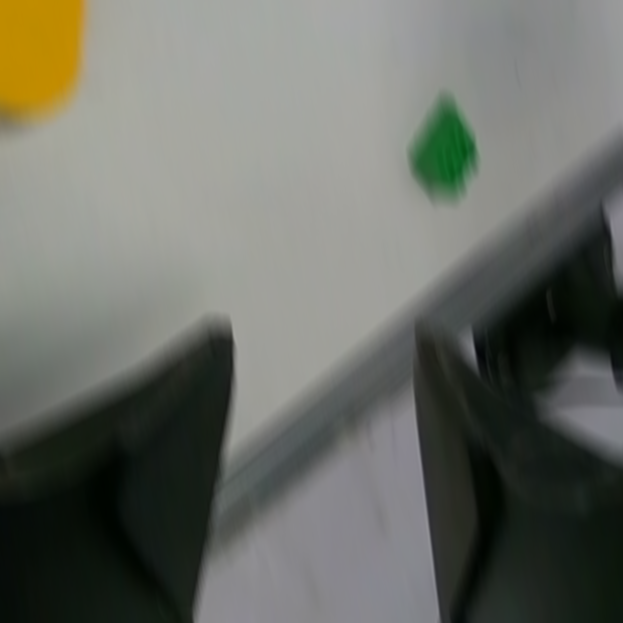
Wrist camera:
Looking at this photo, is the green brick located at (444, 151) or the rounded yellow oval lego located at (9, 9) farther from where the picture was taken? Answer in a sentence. Out of the green brick located at (444, 151) and the rounded yellow oval lego located at (9, 9), the one further from the camera is the green brick.
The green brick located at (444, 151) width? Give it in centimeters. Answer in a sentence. Edge to edge, the green brick located at (444, 151) spans 4 cm.
